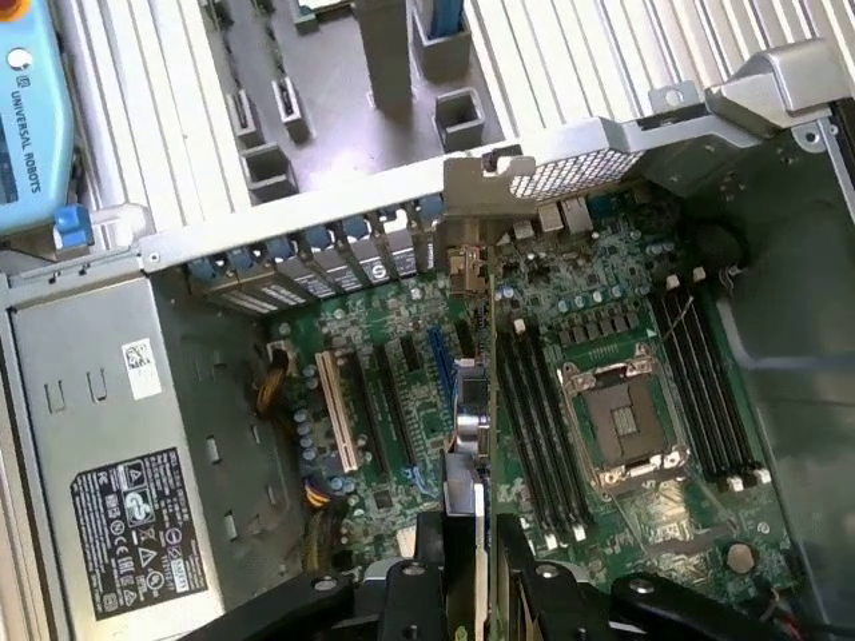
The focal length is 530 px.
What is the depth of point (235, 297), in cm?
30.7
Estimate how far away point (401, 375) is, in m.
0.386
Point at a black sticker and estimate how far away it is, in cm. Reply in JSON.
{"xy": [131, 508], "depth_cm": 23.2}
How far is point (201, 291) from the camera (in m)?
0.281
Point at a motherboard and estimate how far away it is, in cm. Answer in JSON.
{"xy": [628, 468], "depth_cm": 37.3}
